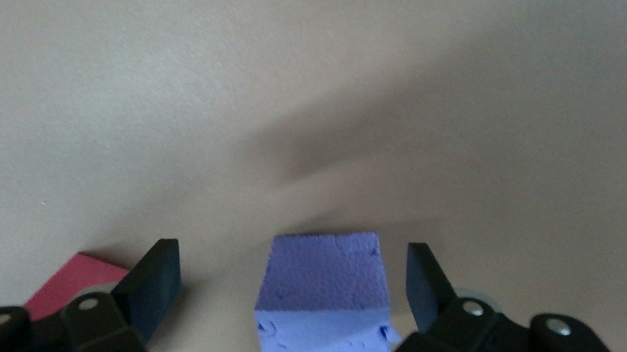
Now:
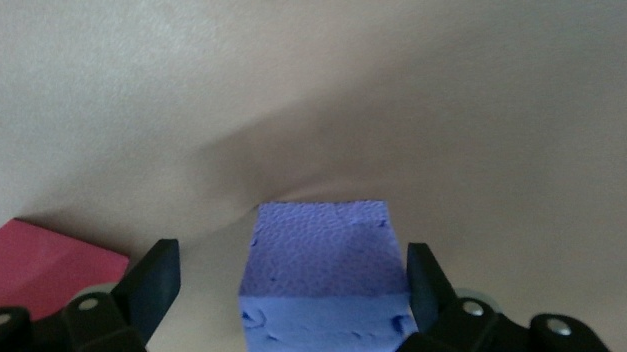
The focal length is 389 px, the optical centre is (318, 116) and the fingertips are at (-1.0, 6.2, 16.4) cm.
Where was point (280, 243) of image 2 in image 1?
[288, 268]
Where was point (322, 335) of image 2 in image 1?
[321, 343]
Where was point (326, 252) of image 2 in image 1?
[324, 275]
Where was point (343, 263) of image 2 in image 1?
[338, 284]
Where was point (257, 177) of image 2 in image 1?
[271, 213]
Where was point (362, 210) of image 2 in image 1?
[357, 241]
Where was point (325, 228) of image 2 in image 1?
[325, 256]
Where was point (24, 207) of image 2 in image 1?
[86, 242]
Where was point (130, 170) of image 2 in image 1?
[170, 208]
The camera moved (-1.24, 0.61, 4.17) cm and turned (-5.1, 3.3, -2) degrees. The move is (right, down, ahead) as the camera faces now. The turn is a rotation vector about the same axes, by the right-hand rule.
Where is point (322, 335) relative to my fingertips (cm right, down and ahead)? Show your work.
In image 1: (321, 343)
Lens distortion: small
Corrected for the turn = (321, 343) rotated by (5.1, -3.3, 2) degrees = (292, 299)
Shift in y = 299 - 335 = -36 px
Pixels from centre = 299 - 116 = 183 px
Depth = (focal length * move down - pixels from centre * move ahead) / shift = (389 * 0.61 - 183 * 4.17) / (-36) = (237.29 - 763.11) / (-36) = -525.82 / (-36) = 14.6 cm
Right of the camera = (x - centre x) * depth / focal length = (322 - 318) * 14.6 / 389 = 0.2 cm
Down from the camera = (y - centre y) * depth / focal length = (335 - 116) * 14.6 / 389 = 8.2 cm
From the fingertips = (right, down, depth) - fingertips = (0.2, 8.2, 14.6) - (-1.0, 6.2, 16.4) = (1.2, 2.0, -1.8) cm
If I closed now, would that point be between the fingertips? no
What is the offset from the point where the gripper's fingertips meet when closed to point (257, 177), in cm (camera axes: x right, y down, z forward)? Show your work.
In image 1: (271, 213)
Lens distortion: small, but the shift is too small to rely on once the turn is undone
Depth by eye ~ 18.3 cm
Right of the camera = (x - centre x) * depth / focal length = (257 - 318) * 18.3 / 389 = -2.9 cm
Down from the camera = (y - centre y) * depth / focal length = (177 - 116) * 18.3 / 389 = 2.9 cm
From the fingertips = (right, down, depth) - fingertips = (-2.9, 2.9, 18.3) - (-1.0, 6.2, 16.4) = (-1.9, -3.3, 1.9) cm
If I closed now, would that point be between the fingertips? no
